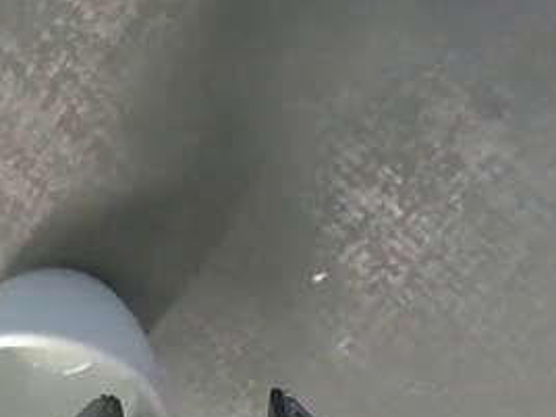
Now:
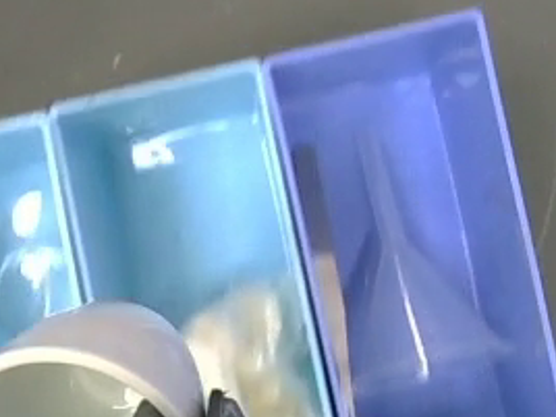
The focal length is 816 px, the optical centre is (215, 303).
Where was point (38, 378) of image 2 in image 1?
moved
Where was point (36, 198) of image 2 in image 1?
out of view
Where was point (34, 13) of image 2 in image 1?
out of view
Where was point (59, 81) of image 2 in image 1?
out of view
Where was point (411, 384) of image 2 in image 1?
out of view
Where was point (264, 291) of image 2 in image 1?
out of view
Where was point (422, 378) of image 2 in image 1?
out of view
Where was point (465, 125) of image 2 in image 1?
out of view
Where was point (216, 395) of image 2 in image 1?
on the gripper
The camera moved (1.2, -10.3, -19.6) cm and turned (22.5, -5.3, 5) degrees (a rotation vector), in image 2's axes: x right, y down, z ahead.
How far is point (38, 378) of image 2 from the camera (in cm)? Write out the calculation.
Match in image 1: it moved, so can't triangulate
Depth ≈ 15.4 cm
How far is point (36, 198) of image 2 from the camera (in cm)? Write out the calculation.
Match in image 1: out of view, so can't triangulate
Depth ≈ 34.6 cm
